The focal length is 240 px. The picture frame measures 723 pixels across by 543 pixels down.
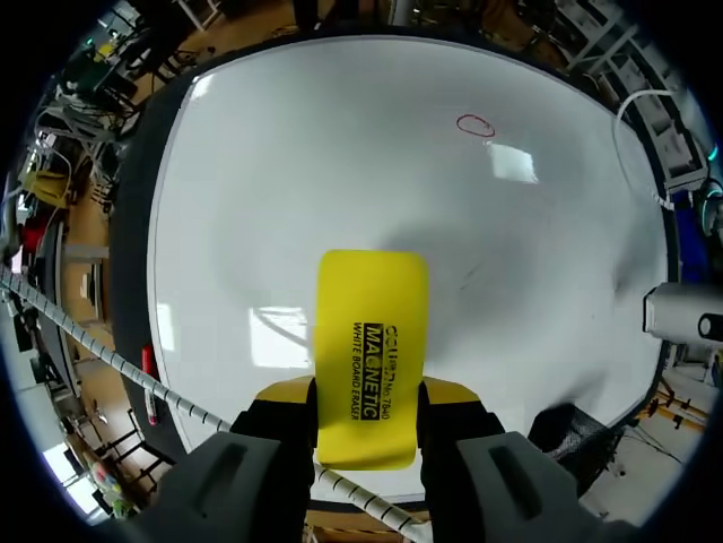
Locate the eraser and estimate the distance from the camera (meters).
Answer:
(371,358), 0.091 meters

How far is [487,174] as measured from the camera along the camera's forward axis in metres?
0.18

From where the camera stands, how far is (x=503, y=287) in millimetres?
185

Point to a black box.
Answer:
(576, 434)

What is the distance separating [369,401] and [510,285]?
16.5 centimetres

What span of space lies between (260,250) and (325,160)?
97 millimetres

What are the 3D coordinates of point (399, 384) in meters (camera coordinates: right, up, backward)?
(0.013, -0.043, -0.089)

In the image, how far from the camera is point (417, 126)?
18.7 cm

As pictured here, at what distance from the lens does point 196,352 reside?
0.19 meters

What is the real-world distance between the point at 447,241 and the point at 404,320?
0.377ft

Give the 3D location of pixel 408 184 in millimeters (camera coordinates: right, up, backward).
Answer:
(34, 77, -187)

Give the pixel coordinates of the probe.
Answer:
(689,312)

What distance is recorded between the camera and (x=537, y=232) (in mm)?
184

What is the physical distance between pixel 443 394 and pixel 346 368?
0.04m

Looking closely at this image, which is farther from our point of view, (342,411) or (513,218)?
(513,218)

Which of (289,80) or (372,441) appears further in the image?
(289,80)

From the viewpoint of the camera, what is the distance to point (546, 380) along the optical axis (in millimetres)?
184

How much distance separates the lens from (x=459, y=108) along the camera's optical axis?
0.19 metres

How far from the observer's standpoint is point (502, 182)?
7.27 inches
